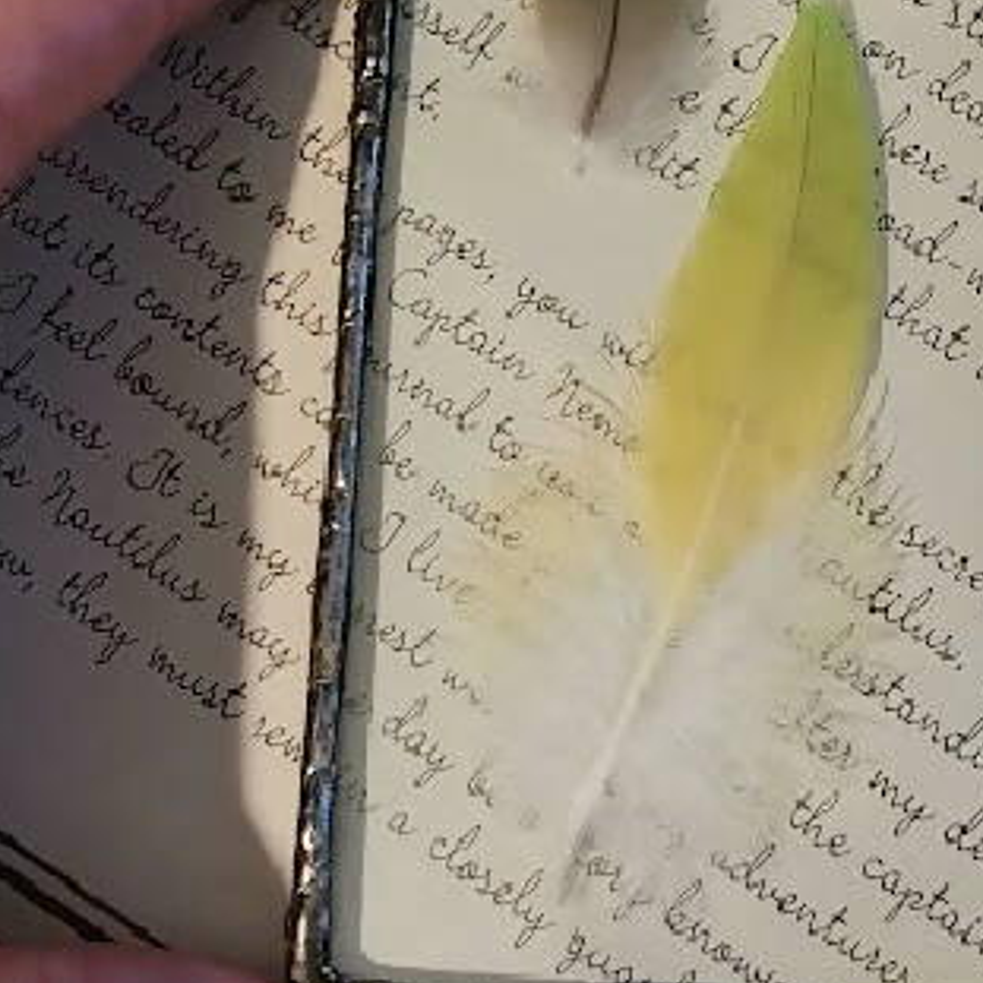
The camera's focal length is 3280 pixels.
What is the longest measurement of the yellow feather located at (757,349)? Give it in cm.
=> 8.4 centimetres
